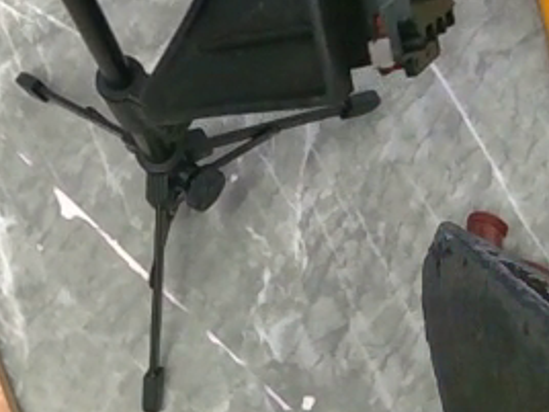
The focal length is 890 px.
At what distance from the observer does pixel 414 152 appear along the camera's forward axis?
1.558 ft

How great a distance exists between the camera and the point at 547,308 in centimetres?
10.6

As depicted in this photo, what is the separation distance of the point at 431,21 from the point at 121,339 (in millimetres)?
250

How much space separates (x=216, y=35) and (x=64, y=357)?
0.766ft

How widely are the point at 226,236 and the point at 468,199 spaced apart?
12.6 centimetres

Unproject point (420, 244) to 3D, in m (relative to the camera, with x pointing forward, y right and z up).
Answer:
(0.462, 0.074, -0.019)

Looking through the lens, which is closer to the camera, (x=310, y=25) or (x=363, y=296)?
(x=310, y=25)

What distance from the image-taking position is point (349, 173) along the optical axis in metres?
0.474

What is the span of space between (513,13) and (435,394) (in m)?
0.210

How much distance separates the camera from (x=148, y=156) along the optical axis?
39.5 centimetres

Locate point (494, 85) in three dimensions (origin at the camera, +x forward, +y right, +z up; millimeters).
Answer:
(483, 118, 66)

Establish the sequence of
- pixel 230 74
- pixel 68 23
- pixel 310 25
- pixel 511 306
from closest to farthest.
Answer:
pixel 511 306
pixel 310 25
pixel 230 74
pixel 68 23

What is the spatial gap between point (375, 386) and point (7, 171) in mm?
228

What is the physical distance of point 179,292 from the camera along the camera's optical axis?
1.516 feet

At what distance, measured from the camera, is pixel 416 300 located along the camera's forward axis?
455 mm

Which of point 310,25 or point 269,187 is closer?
point 310,25

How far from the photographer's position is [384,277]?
1.505 ft

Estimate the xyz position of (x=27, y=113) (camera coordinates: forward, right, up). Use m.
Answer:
(0.492, -0.141, 0.052)

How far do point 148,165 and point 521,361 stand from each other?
30.9cm

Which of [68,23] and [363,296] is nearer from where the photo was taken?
[363,296]

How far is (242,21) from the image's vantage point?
28.1cm

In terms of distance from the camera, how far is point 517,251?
459 mm

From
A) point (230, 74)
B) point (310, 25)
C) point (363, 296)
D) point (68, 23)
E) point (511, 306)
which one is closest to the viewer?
point (511, 306)
